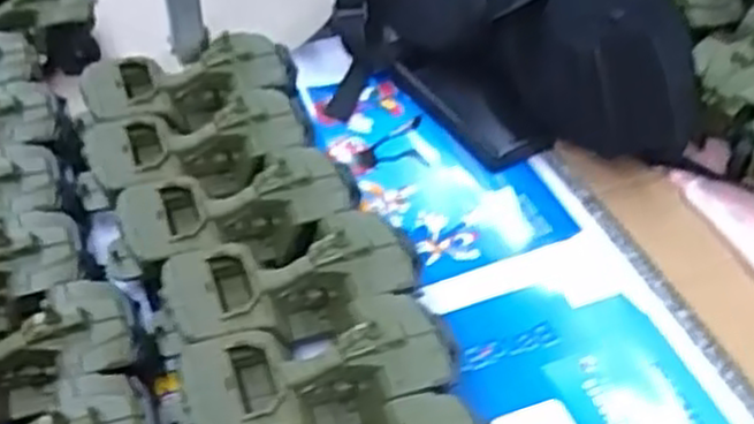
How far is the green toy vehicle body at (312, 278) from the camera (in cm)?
64.0
